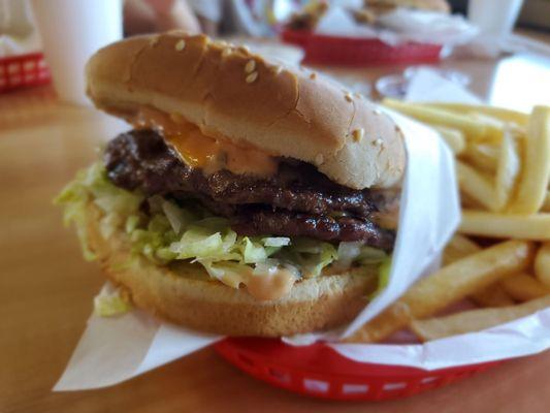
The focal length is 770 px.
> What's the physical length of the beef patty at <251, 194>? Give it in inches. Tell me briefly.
It's 4 inches long.
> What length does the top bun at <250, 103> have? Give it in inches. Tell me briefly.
Maybe 4 inches.
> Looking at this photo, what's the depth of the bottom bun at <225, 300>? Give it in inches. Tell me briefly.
11 inches.
